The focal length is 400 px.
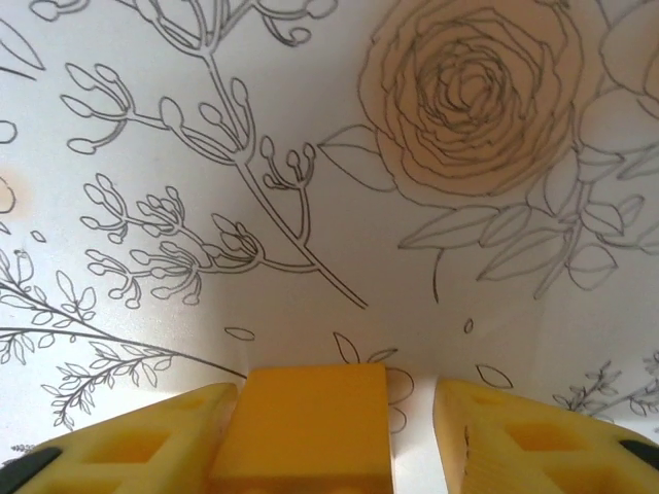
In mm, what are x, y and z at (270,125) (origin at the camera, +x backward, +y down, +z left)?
(-73, -22, 11)

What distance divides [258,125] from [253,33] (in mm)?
15

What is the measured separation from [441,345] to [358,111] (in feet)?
0.171

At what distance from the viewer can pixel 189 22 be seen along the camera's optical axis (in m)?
0.068

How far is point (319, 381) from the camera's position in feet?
0.286

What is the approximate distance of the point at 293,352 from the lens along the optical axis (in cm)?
9.1

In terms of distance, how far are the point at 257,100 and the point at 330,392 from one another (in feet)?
0.194

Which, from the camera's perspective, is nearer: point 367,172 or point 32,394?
point 367,172

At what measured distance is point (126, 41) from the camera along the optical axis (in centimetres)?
7.0

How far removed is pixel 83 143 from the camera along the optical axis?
0.253 feet

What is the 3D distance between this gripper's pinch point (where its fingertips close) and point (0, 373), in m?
0.086

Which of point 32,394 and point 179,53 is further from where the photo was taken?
point 32,394

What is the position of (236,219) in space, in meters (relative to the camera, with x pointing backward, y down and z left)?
(-0.081, -0.005, 0.019)

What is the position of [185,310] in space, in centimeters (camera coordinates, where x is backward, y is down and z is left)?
(-9.0, 1.4, 3.3)

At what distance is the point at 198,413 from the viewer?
7.5 centimetres

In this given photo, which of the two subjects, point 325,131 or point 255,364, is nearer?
point 325,131

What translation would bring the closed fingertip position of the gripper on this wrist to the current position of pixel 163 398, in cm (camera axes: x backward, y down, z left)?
(-0.7, 0.2, 4.4)

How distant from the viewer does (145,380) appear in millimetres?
98

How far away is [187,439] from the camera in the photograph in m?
0.065

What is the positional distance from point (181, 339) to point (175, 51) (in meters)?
0.060

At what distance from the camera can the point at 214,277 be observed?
8.6 cm

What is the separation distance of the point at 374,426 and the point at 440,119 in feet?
0.187

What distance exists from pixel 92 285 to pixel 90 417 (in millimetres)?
40

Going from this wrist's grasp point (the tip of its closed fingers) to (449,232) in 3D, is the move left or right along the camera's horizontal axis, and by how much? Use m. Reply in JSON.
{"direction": "right", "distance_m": 0.021}
